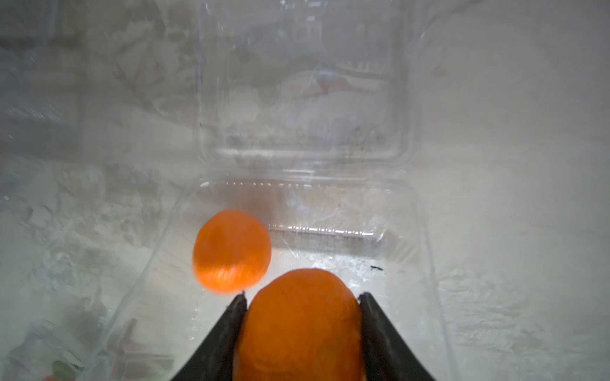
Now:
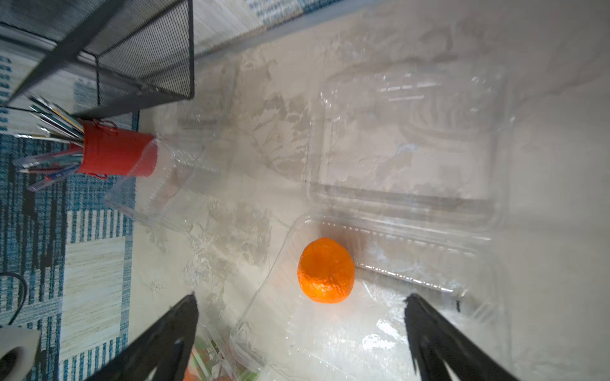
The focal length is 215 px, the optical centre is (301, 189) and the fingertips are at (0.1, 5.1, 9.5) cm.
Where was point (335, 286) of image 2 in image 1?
[244, 267]
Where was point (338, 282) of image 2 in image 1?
[248, 261]
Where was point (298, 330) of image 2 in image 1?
[207, 325]
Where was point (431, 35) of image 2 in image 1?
out of view
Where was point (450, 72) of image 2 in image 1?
out of view
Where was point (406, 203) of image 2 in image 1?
[325, 142]
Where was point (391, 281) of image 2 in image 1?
[313, 237]
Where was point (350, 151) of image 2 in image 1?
[258, 82]
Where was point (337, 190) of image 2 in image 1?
[245, 135]
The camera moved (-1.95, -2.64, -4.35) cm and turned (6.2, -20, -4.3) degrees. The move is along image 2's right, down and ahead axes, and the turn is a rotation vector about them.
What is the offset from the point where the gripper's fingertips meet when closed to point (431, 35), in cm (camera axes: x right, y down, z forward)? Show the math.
Same point in image 1: out of view, so can't triangulate
Depth ≈ 20.0 cm
Right of the camera ≈ 12.2 cm
Down from the camera ≈ -13.4 cm
From the fingertips = (right, down, depth) − fingertips = (12.2, -13.4, 20.0) − (0.1, 5.1, 9.5) = (12.1, -18.5, 10.5) cm
If I closed now, would that point be between the fingertips? no
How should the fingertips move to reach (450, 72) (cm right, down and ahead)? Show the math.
Same point in image 1: out of view, so can't triangulate
Depth ≈ 19.2 cm
Right of the camera ≈ 13.4 cm
Down from the camera ≈ -9.8 cm
From the fingertips = (right, down, depth) − fingertips = (13.4, -9.8, 19.2) − (0.1, 5.1, 9.5) = (13.3, -14.9, 9.7) cm
If I closed now, would that point be between the fingertips? no
